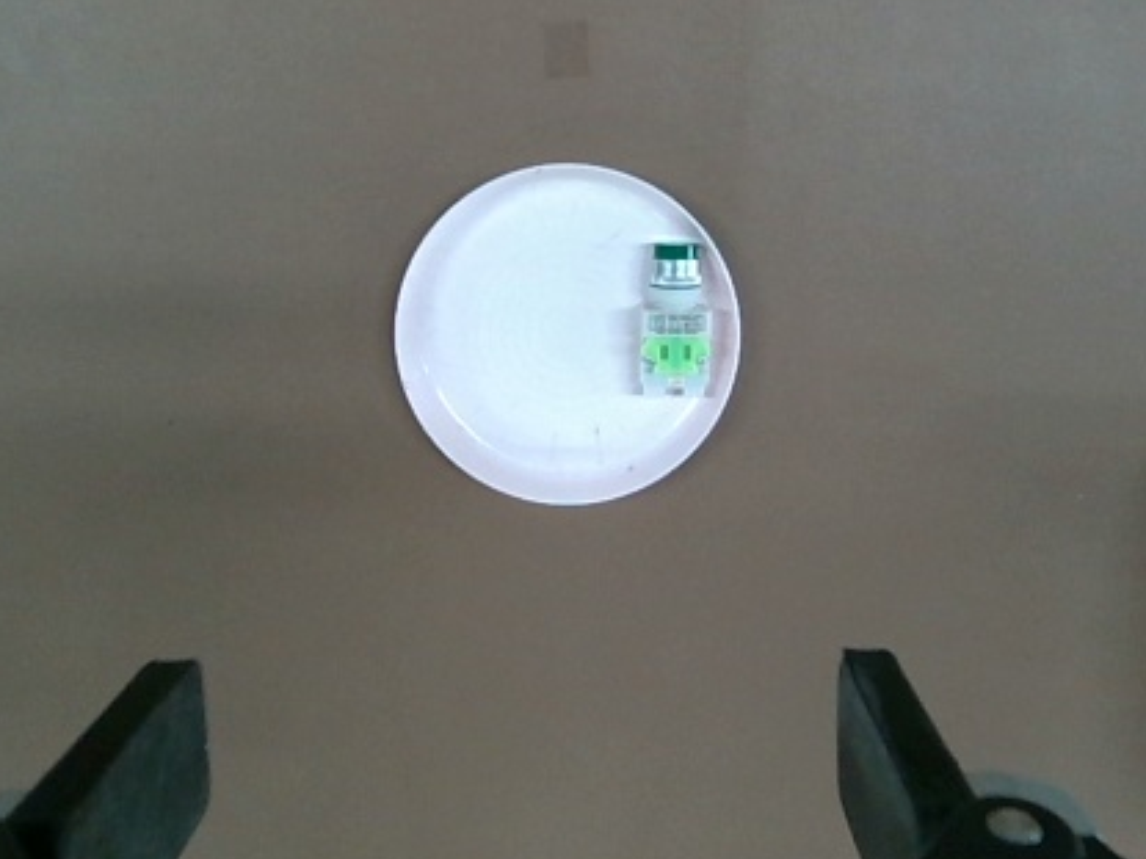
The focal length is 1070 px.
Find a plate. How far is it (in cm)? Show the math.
Position in the image: (528, 274)
Opposite edges: (396, 334), (738, 334)
Span in the image = 738 − 396 = 342 px
Actual span ≈ 18.4 cm
Distance from the camera = focal length × actual span / span in the image = 1070 × 18.4 / 342 = 57.6 cm
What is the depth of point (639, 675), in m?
0.61
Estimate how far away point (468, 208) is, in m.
0.57
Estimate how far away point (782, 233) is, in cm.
58.2
